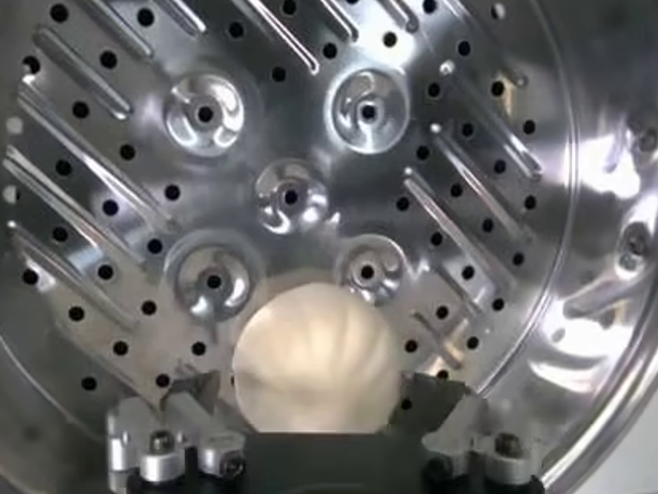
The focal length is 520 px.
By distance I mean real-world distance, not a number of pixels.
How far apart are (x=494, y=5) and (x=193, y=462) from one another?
0.738 ft

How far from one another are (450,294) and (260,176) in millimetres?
110

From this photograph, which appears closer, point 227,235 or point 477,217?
point 227,235

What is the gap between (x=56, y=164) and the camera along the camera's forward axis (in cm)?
20.8

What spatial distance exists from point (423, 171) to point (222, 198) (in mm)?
94

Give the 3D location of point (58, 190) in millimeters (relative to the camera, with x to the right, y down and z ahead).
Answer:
(-113, -24, 210)

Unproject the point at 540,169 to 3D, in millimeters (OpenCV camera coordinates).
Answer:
(101, -37, 258)

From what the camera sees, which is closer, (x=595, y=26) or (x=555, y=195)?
(x=595, y=26)

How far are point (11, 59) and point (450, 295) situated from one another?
0.217 m

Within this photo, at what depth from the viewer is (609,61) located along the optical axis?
0.739 ft

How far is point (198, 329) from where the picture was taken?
235 mm

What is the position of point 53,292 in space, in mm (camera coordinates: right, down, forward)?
(-118, 19, 215)

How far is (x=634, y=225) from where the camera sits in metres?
0.227

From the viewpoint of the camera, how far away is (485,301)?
26.6 cm

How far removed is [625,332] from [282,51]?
18.3 cm

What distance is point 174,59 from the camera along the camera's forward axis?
211mm

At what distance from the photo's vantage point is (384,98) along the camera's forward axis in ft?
0.775

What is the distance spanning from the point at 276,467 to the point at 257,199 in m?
0.118

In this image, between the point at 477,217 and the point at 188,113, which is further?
the point at 477,217

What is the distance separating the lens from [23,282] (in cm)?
20.8

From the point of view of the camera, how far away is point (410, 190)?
9.75 inches
